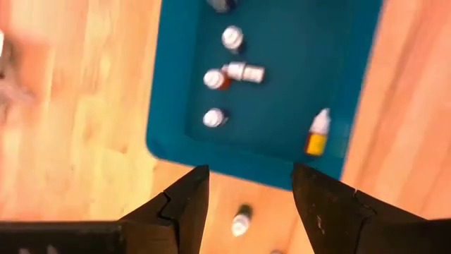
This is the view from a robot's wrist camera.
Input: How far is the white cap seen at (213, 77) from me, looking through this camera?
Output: It's roughly 23.5cm from the lens.
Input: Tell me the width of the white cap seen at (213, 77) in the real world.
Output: It's about 2.0cm across.
